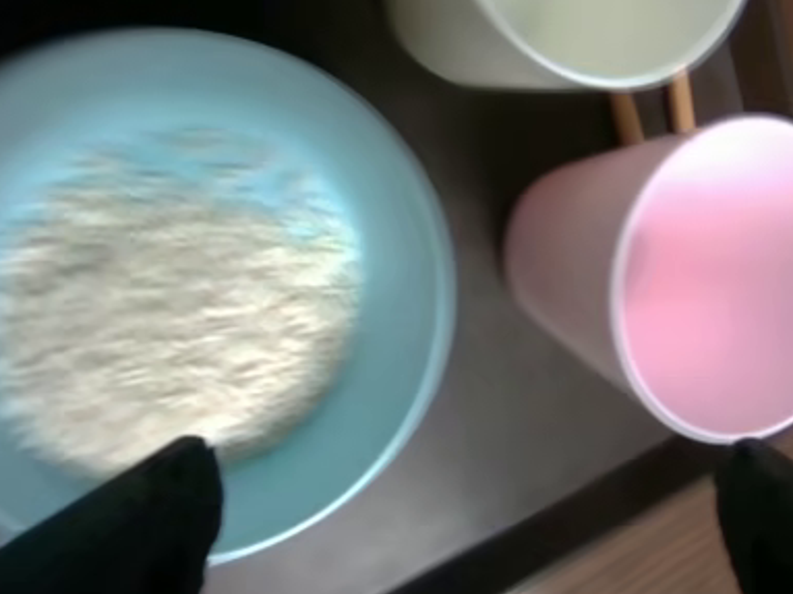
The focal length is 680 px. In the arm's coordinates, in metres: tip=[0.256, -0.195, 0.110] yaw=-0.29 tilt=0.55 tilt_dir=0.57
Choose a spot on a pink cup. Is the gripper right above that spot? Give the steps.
Pink cup: at (690, 249)
Where the gripper would land: (326, 337)
Gap right in the image ≈ 0.106 m
Gap up in the image ≈ 0.025 m
Image right, in the arm's axes = (cos(yaw), sin(yaw)) = (cos(-0.29), sin(-0.29)) = (0.958, -0.286)
Image up, in the arm's axes = (-sin(yaw), cos(yaw)) = (0.286, 0.958)
Move = gap right * image right + gap up * image up = 0.106 * (0.958, -0.286) + 0.025 * (0.286, 0.958) = (0.109, -0.006) m
New position = tip + move = (0.256, -0.195) + (0.109, -0.006) = (0.365, -0.201) m
Length of the move = sqrt(0.109^2 + (-0.006)^2) = 0.109 m
Lined up (within 0.02 m)? 0.109 >= 0.02, so no
